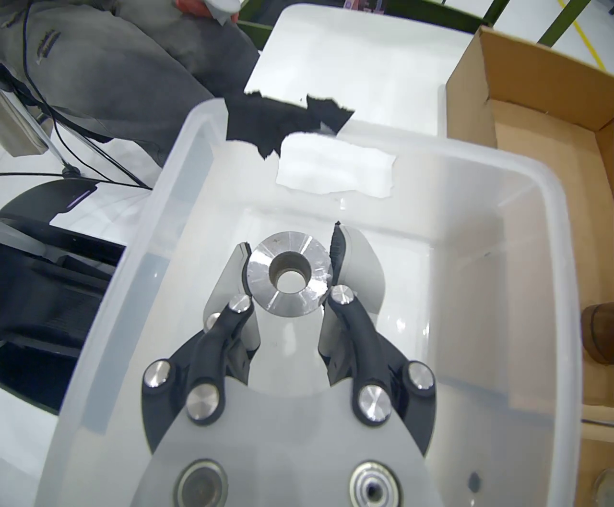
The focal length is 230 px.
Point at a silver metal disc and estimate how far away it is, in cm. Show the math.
Pixel: (290, 250)
Edge pixels: (289, 231), (289, 317)
Span in pixels = 317 - 231 = 86 px
Real span: about 4.2 cm
Depth = focal length * real span / span in pixels = 230 * 4.2 / 86 = 11.2 cm
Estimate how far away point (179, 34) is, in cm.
37.7
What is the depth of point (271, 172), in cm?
16.1
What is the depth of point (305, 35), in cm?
29.1
